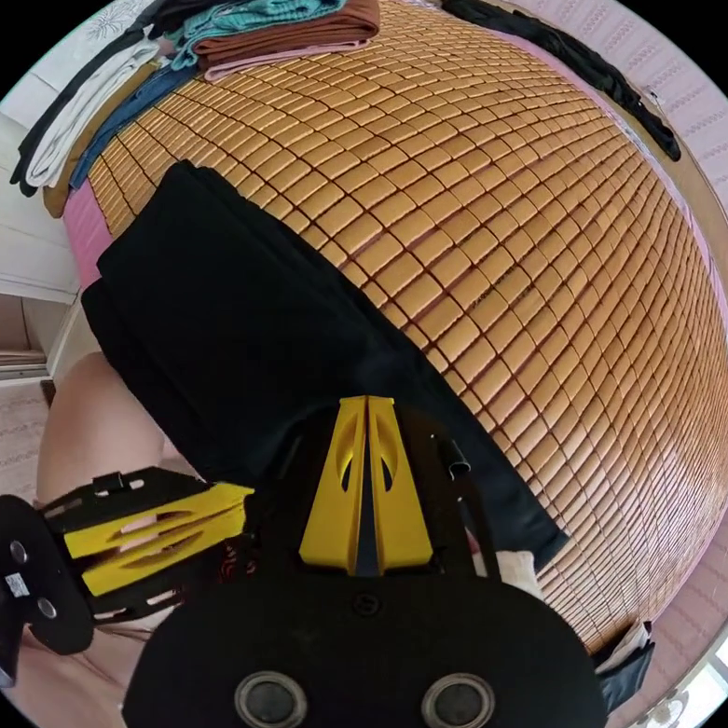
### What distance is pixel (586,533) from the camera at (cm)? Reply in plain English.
I'd estimate 19.1 cm.

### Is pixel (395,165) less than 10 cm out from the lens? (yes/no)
no

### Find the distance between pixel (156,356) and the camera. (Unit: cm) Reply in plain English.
That's 18.1 cm.

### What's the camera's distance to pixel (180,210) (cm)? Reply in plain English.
Roughly 18.1 cm.

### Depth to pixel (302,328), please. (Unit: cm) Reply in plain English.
Approximately 18.5 cm.

